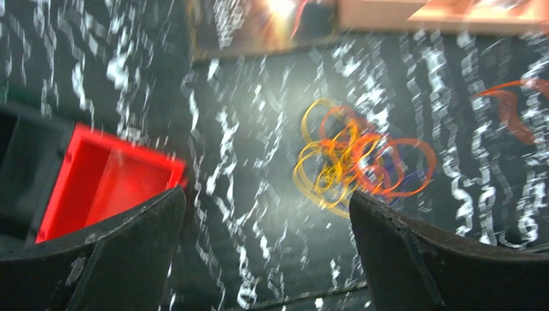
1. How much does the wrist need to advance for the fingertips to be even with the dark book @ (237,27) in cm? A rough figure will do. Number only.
29
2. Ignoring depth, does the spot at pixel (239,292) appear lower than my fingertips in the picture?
yes
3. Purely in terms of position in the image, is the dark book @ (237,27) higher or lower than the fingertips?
higher
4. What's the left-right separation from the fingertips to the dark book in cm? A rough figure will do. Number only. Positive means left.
4
